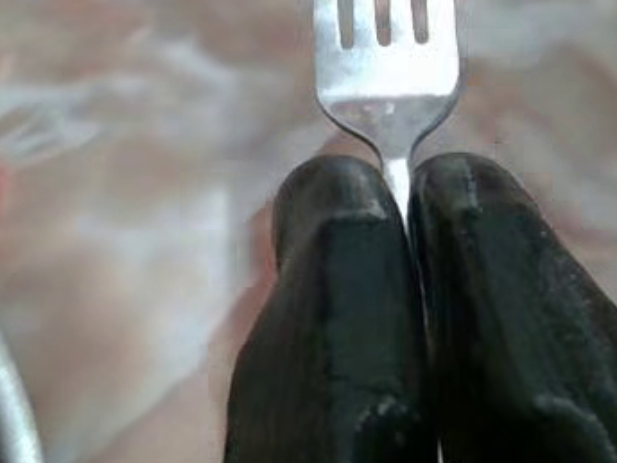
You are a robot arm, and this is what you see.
Say the depth of the point at (x=74, y=264).
a. 0.310 m
b. 0.180 m
c. 0.534 m
b

How far is the point at (x=112, y=11) from where the picture was taken?
a. 0.525 m
b. 1.125 m
c. 0.245 m
d. 2.413 m
c

How far into the scene is the point at (x=219, y=157), counting from the camera?
a. 0.212 m
b. 0.120 m
a

